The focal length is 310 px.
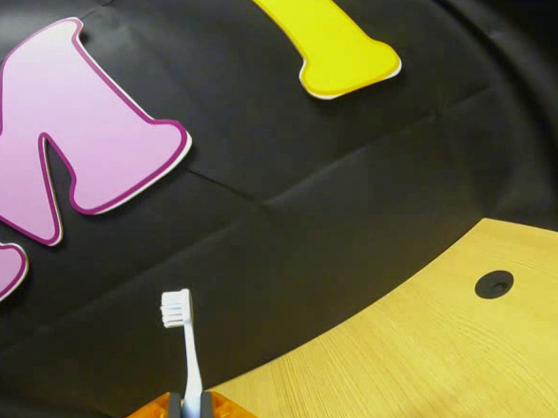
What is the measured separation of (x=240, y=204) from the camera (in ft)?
1.038

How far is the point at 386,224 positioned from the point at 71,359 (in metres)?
0.461

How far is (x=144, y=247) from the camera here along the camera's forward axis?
0.965 feet

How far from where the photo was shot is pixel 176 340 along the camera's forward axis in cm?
32.2

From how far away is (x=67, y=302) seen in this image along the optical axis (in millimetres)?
273

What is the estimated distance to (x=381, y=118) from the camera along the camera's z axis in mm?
344

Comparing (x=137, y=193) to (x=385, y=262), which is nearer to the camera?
(x=137, y=193)

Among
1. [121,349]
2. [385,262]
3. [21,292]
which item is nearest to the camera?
[21,292]

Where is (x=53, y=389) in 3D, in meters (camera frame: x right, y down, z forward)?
(-0.325, 0.308, 0.282)

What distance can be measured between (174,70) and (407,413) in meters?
0.444

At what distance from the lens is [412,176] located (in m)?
0.364

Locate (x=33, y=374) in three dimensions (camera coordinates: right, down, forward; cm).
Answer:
(-34.5, 27.0, 26.8)

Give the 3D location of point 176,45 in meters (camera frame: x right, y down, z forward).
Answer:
(-0.095, -0.219, 0.287)

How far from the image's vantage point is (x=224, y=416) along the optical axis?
0.094 meters

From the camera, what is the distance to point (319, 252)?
34.7 centimetres

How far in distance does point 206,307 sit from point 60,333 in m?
0.199

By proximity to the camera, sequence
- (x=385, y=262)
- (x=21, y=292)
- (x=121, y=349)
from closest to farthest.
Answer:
(x=21, y=292), (x=121, y=349), (x=385, y=262)

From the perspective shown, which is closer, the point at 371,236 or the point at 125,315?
the point at 125,315

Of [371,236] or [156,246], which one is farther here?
[371,236]

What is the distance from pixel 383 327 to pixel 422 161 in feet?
0.789

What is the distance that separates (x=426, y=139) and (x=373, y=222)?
0.501 ft

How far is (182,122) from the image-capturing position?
29.4cm

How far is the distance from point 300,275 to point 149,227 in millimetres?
182
